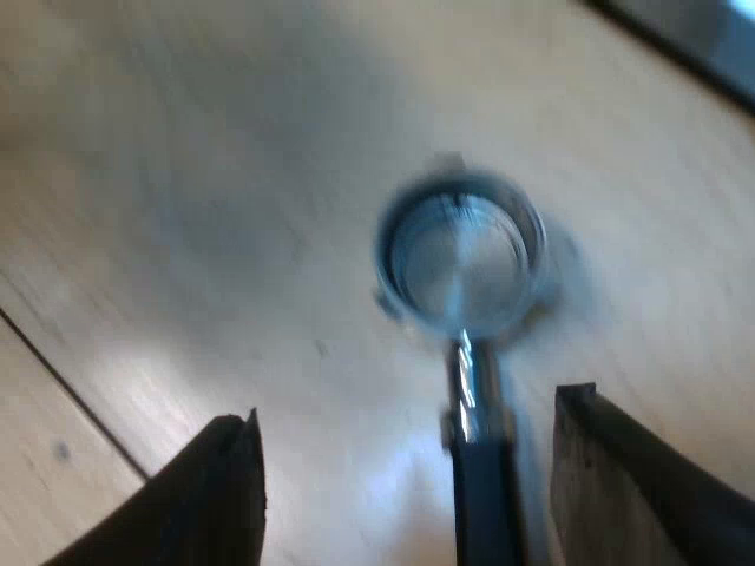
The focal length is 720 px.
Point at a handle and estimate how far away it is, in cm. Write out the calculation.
Pixel: (488, 535)
Endpoints: (456, 503), (516, 499)
Span in pixels = √((516 - 456)² + (503 - 499)²) = 60 px
True span ≈ 2.1 cm
Distance = focal length × true span / span in pixels = 720 × 2.1 / 60 = 25.2 cm
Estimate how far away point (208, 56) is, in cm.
32.2
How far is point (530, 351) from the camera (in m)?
0.28
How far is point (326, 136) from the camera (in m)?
0.31
